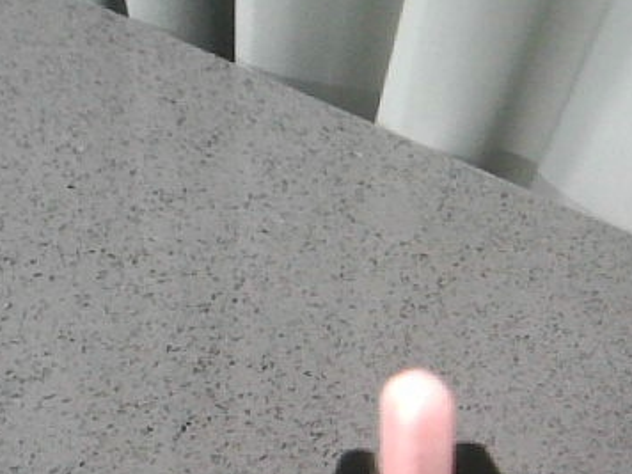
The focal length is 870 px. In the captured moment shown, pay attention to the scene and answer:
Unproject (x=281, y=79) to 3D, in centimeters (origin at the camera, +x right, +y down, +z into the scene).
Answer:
(-1.8, -8.4, 47.8)

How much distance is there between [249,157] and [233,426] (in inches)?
5.58

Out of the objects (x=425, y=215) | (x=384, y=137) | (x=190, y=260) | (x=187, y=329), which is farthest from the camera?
(x=384, y=137)

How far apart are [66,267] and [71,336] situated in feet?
0.113

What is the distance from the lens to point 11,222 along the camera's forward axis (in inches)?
15.04

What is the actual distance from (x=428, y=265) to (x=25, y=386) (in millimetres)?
169

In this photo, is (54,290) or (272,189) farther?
(272,189)

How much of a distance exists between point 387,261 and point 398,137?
0.081 m

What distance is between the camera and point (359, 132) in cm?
43.6

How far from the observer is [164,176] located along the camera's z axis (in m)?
0.406

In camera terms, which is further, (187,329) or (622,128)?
(622,128)

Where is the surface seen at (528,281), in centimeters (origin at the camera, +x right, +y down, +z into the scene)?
(9.5, 2.0, 38.3)

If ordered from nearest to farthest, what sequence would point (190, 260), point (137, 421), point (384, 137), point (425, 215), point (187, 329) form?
1. point (137, 421)
2. point (187, 329)
3. point (190, 260)
4. point (425, 215)
5. point (384, 137)

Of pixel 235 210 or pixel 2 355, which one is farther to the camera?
pixel 235 210

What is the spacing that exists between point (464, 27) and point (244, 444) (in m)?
0.202

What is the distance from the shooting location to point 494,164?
0.457m

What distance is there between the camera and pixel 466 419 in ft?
1.101

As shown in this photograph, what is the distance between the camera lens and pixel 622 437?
335 mm

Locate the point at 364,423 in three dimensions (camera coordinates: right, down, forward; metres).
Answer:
(0.019, 0.071, 0.331)

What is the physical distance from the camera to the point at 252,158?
1.372 feet

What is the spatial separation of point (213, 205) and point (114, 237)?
1.77 inches

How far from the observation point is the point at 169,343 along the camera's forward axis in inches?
13.72

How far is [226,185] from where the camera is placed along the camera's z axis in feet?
1.331
